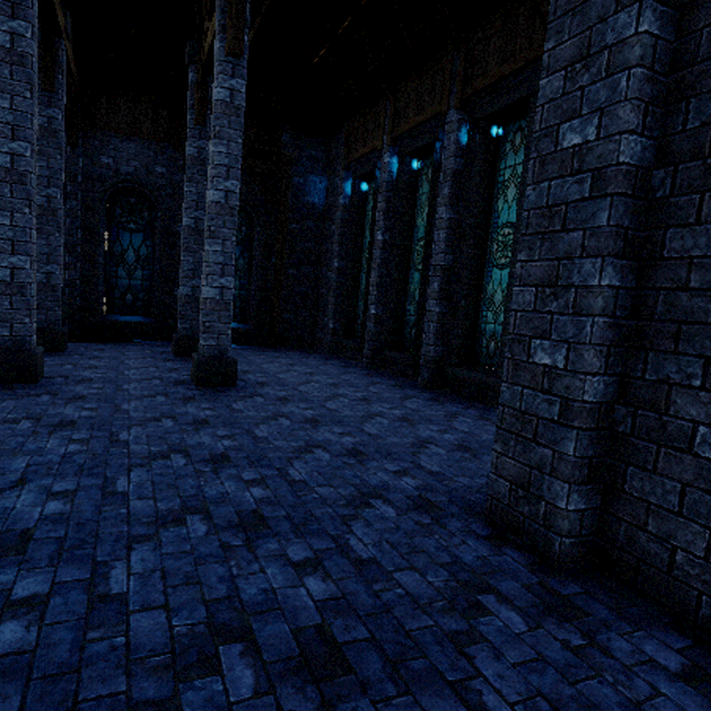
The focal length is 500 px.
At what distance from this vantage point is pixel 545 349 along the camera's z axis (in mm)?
3569

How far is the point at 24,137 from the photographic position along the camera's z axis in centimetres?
750

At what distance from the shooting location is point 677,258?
3.03 metres

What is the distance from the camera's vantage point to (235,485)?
4.38 metres

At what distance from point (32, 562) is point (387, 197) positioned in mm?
11868

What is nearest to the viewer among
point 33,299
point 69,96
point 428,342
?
point 33,299

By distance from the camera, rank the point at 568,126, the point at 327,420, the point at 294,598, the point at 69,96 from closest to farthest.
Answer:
the point at 294,598 < the point at 568,126 < the point at 327,420 < the point at 69,96

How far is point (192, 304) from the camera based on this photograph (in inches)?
492

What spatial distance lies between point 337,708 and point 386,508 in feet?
7.07

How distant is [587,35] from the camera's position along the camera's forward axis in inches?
133

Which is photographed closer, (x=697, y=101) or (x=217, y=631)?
(x=217, y=631)

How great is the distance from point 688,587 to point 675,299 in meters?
1.69

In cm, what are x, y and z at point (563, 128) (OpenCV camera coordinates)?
(144, -156, 352)

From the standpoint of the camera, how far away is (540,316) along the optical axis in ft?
11.9

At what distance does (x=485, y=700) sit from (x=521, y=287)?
8.91ft

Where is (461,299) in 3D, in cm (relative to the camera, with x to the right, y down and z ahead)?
(214, -110, 1015)

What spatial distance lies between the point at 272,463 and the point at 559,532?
2.79m

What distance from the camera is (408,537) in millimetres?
3656

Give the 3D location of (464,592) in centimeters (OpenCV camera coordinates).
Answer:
(66, 143, 298)

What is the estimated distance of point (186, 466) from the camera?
15.6ft

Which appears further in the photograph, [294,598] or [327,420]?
[327,420]

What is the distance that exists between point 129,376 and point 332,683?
8.18 meters

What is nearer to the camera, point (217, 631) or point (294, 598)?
point (217, 631)
